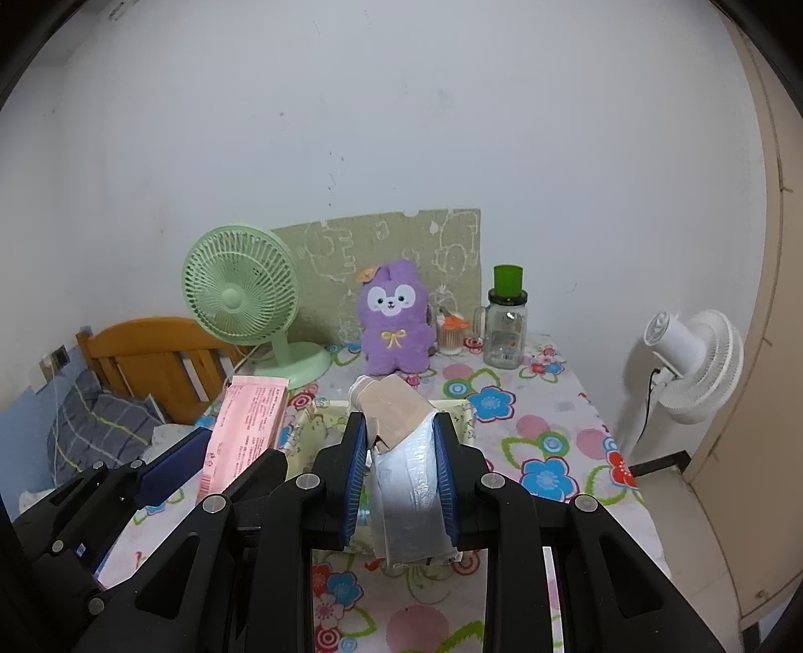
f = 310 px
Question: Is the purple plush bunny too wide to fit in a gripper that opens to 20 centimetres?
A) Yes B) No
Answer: B)

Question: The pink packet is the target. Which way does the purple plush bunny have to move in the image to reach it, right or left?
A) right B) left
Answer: B)

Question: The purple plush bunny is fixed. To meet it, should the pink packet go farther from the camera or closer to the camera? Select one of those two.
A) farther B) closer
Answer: A)

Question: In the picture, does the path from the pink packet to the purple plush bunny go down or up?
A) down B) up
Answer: B)

